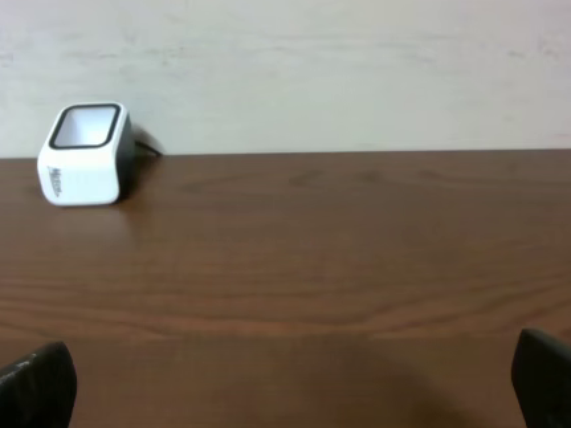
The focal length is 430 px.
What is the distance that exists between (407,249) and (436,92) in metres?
0.272

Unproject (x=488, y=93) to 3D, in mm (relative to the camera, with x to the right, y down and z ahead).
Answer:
(274, -163, 580)

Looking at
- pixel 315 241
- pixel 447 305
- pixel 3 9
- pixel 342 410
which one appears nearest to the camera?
pixel 342 410

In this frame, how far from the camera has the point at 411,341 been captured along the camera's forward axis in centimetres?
31.6

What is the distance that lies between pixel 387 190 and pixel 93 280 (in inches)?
13.28

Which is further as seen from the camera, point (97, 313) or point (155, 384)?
point (97, 313)

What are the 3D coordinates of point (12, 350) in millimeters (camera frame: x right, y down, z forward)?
(-204, 102, 318)

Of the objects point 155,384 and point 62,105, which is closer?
point 155,384

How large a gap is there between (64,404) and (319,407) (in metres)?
0.211

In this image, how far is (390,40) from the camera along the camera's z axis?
548mm

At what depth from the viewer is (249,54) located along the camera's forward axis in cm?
55.6

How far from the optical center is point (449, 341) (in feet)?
1.035

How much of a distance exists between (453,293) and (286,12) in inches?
15.16

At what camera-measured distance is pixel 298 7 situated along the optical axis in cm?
52.9

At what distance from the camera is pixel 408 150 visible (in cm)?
61.8

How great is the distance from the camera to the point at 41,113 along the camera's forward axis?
59.5cm

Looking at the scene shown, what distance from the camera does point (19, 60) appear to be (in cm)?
56.0

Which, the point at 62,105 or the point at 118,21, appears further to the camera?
the point at 62,105

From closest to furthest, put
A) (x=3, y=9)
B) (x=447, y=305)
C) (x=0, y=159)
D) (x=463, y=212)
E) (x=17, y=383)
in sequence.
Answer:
(x=17, y=383)
(x=447, y=305)
(x=463, y=212)
(x=3, y=9)
(x=0, y=159)

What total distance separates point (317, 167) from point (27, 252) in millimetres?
351

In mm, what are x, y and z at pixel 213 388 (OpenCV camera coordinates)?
(-48, 117, 285)

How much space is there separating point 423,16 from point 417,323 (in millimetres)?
394

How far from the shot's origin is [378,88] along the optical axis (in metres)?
0.577
